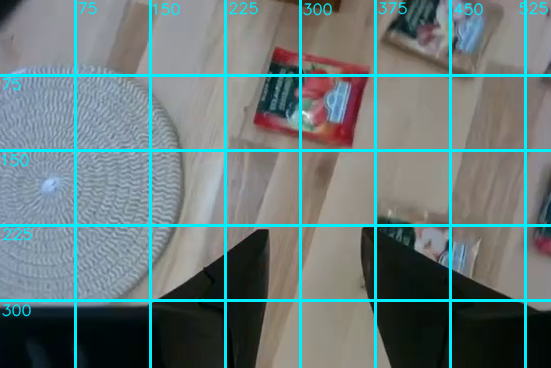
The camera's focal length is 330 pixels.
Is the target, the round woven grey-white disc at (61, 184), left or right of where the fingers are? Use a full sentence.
In this image, the round woven grey-white disc at (61, 184) sits on the gripper's left.
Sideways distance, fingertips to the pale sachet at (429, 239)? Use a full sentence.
Seen from the wrist camera, the pale sachet at (429, 239) is offset from the fingertips by 3.6 in right.
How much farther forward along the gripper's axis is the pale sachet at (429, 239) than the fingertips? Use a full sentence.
Projected onto the approach axis, the distance from the fingertips to the pale sachet at (429, 239) comes to 4.5 in.
